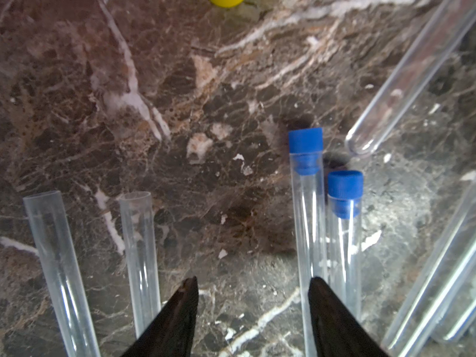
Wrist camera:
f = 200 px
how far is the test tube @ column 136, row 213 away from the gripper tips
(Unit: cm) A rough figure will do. 8 cm
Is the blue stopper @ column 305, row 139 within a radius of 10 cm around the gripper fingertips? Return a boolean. true
